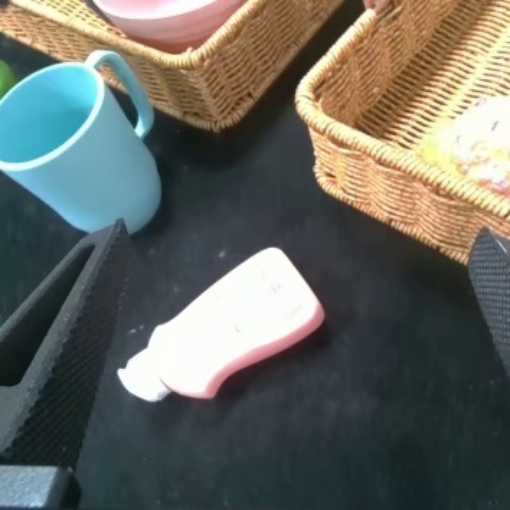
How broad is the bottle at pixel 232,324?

Side to side, the width of the bottle at pixel 232,324 is about 4.8 cm.

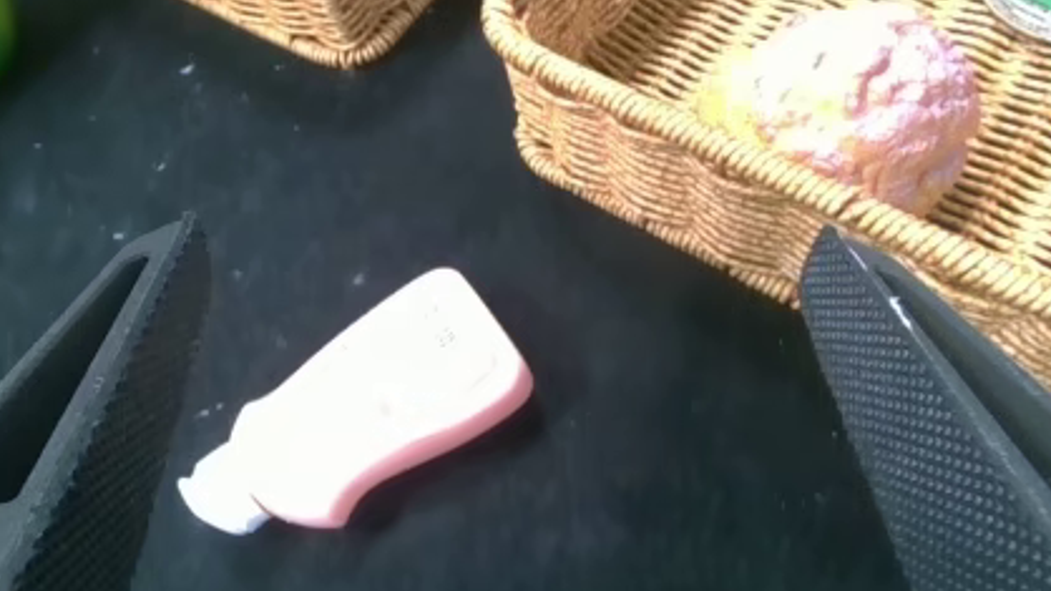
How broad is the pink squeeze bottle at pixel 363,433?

Side to side, the width of the pink squeeze bottle at pixel 363,433 is about 4.7 cm.

